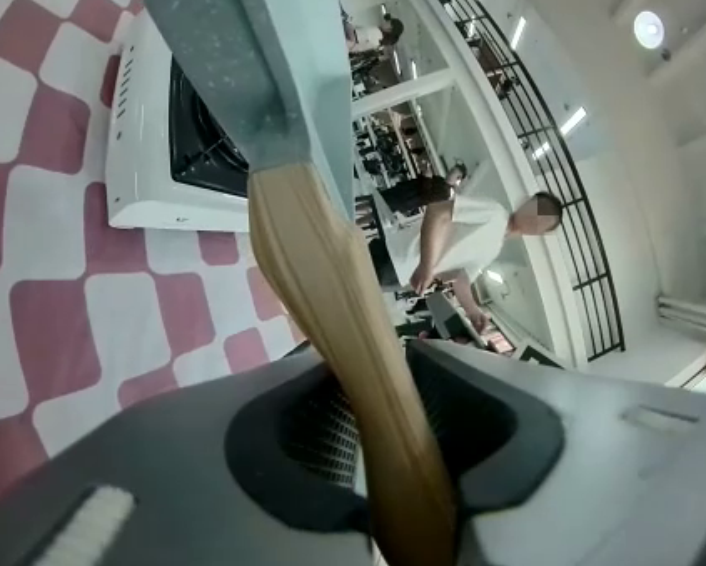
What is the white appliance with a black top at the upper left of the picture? A gas stove
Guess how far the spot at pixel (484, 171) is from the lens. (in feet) 12.5 ft
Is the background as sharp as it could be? No, the background looks somewhat soft and grainy.
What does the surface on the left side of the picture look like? A pink-and-white checked cloth
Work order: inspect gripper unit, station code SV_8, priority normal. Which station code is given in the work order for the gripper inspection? The station code is SV_8.
